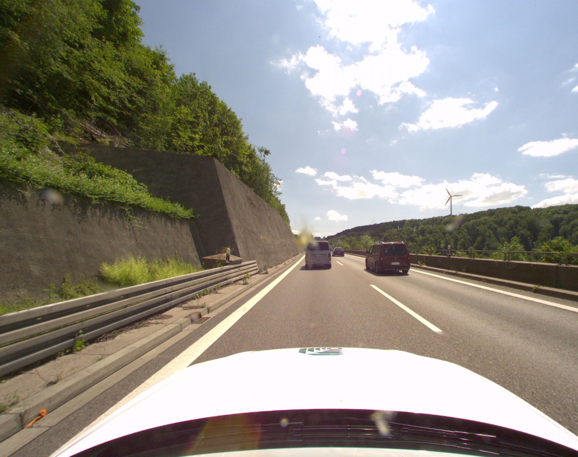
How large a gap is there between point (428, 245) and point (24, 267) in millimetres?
33987

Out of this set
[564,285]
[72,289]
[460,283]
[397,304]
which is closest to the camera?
[72,289]

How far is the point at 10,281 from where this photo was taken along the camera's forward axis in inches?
191

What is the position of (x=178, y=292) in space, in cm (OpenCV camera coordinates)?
(-256, 149, 656)

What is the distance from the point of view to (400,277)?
12.7 m

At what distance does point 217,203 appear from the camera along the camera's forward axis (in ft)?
43.4

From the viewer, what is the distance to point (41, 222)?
5.79 metres

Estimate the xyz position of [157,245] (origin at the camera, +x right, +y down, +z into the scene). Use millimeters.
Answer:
(-4215, 574, 9264)

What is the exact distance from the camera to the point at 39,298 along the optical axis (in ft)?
17.0

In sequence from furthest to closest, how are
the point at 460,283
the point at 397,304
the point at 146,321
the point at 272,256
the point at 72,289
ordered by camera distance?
the point at 272,256
the point at 460,283
the point at 397,304
the point at 72,289
the point at 146,321

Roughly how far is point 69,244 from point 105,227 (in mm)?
1256

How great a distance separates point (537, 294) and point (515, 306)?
6.82 feet

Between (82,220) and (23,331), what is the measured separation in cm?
417

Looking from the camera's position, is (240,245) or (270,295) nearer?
(270,295)

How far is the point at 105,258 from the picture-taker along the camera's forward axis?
701cm

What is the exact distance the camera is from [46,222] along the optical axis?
19.3ft

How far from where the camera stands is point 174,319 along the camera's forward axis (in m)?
5.59

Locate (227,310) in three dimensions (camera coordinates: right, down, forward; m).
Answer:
(-1.47, 2.00, 6.67)

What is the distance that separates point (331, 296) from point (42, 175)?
288 inches

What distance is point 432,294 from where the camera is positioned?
26.7 ft

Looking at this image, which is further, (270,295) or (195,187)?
(195,187)

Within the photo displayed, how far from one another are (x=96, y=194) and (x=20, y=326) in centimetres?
486
